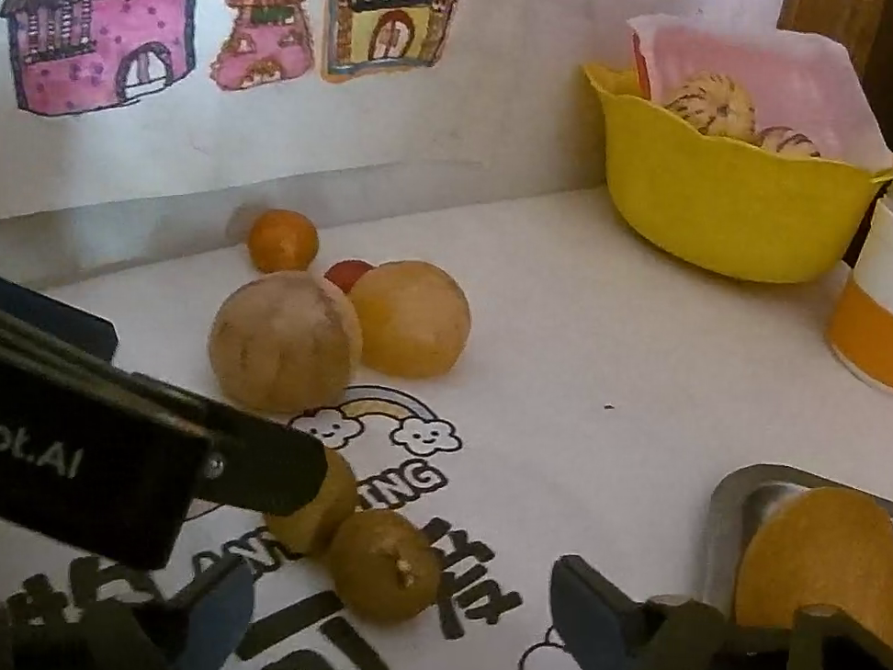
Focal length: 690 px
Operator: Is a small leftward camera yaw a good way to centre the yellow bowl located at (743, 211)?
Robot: No.
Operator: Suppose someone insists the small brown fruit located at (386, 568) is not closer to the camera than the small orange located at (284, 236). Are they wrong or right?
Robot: Wrong.
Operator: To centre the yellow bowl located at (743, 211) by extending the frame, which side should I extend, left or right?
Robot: Right.
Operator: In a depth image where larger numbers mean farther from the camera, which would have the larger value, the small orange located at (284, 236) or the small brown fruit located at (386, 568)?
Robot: The small orange.
